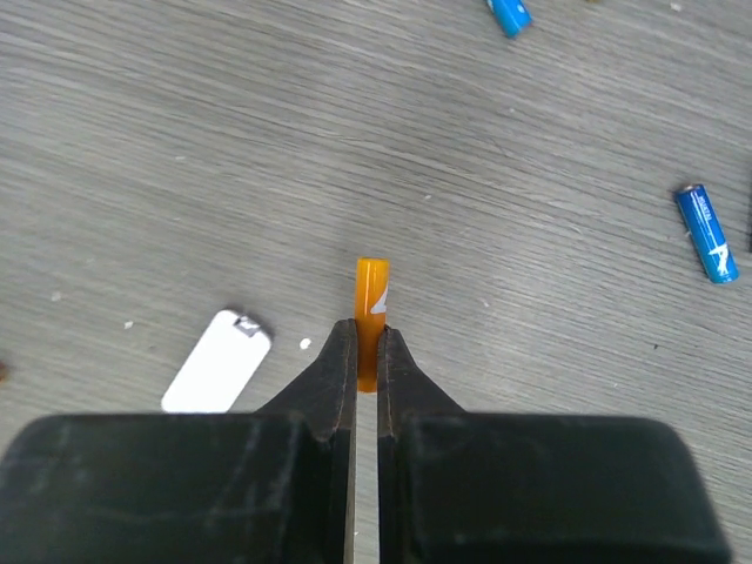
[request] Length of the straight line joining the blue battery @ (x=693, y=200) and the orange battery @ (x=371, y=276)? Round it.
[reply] roughly 0.14 meters
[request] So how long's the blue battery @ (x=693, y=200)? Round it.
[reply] That's around 0.04 meters.
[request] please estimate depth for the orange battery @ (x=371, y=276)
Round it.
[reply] Estimated at 0.14 meters.
